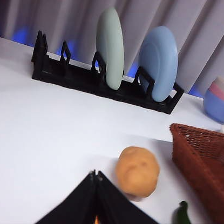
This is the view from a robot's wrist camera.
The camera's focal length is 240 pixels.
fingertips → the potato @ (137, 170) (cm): 20.7
